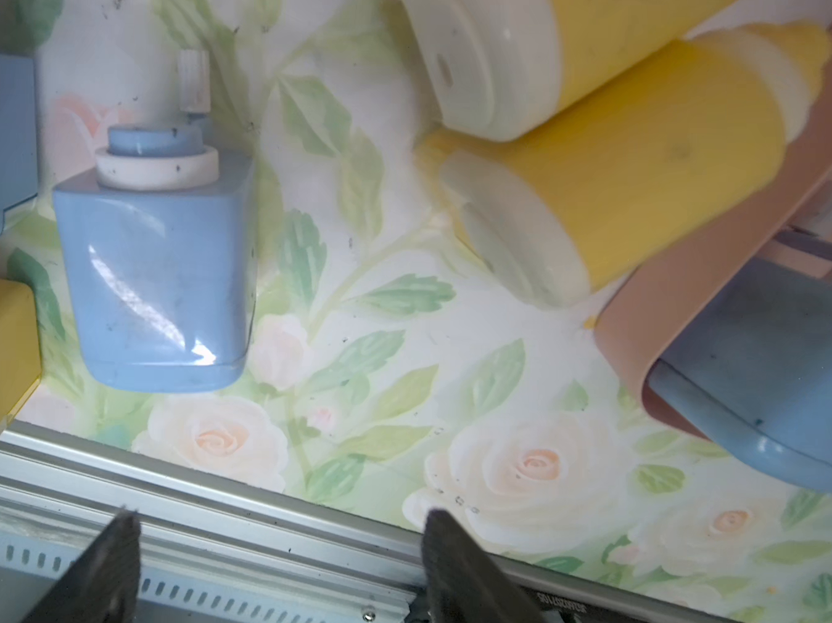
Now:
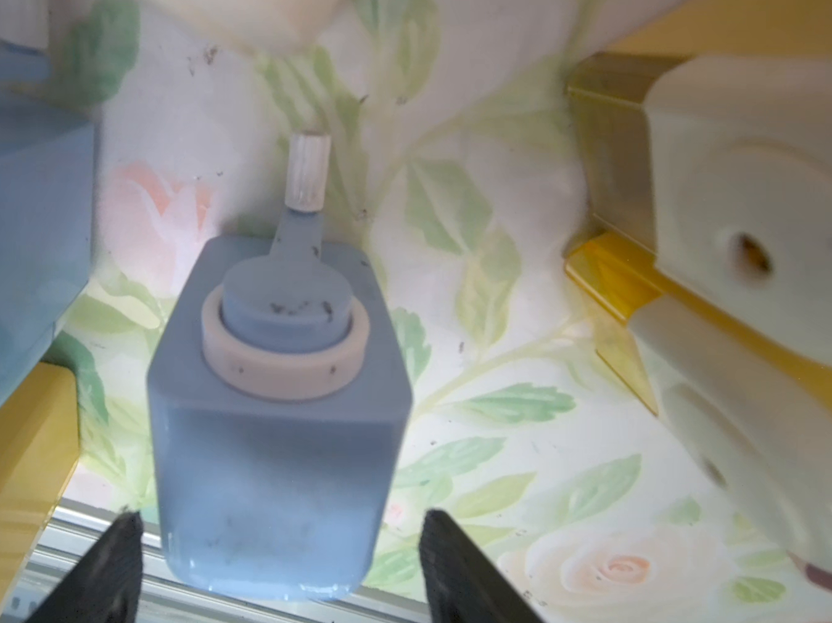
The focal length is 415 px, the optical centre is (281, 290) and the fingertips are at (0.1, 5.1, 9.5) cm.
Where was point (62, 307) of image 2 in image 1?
[11, 202]
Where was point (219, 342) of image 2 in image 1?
[103, 160]
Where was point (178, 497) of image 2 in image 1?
[81, 286]
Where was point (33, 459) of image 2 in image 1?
out of view
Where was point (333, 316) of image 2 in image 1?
[178, 133]
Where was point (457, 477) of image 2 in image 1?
[372, 375]
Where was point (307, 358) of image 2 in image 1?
[158, 159]
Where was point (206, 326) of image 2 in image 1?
[95, 154]
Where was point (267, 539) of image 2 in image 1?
[151, 317]
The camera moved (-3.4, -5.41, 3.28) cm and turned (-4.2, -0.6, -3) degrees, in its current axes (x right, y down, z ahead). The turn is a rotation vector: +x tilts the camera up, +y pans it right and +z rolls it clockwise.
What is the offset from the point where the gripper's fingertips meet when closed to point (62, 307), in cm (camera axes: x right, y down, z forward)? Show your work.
Match in image 1: (11, 202)
Lens distortion: small
With the camera's turn undone = (11, 202) rotated by (4.2, 0.6, 3) degrees = (18, 156)
Disparity in y = 156 - 307 = -151 px
Pixels from centre = 156 - 290 = -134 px
Depth = (focal length * move down - pixels from centre * move ahead) / disparity = (415 * (-5.41) - (-134) * 3.28) / (-151) = (-2245.15 - (-439.52)) / (-151) = -1805.63 / (-151) = 12.0 cm
Right of the camera = (x - centre x) * depth / focal length = (62 - 281) * 12.0 / 415 = -6.3 cm
Down from the camera = (y - centre y) * depth / focal length = (307 - 290) * 12.0 / 415 = 0.5 cm
From the fingertips = (right, down, depth) - fingertips = (-6.3, 0.5, 12.0) - (0.1, 5.1, 9.5) = (-6.4, -4.6, 2.5) cm
Would closing now pinch that exact spot? no
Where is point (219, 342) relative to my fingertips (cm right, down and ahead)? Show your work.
Match in image 1: (103, 160)
Lens distortion: small
With the camera's turn undone = (103, 160) rotated by (4.2, 0.6, 3) degrees = (111, 117)
Disparity in y = 117 - 342 = -225 px
Pixels from centre = 117 - 290 = -173 px
Depth = (focal length * move down - pixels from centre * move ahead) / disparity = (415 * (-5.41) - (-173) * 3.28) / (-225) = (-2245.15 - (-567.44)) / (-225) = -1677.71 / (-225) = 7.5 cm
Right of the camera = (x - centre x) * depth / focal length = (219 - 281) * 7.5 / 415 = -1.1 cm
Down from the camera = (y - centre y) * depth / focal length = (342 - 290) * 7.5 / 415 = 0.9 cm
From the fingertips = (right, down, depth) - fingertips = (-1.1, 0.9, 7.5) - (0.1, 5.1, 9.5) = (-1.2, -4.2, -2.0) cm
Would closing now pinch that exact spot? no
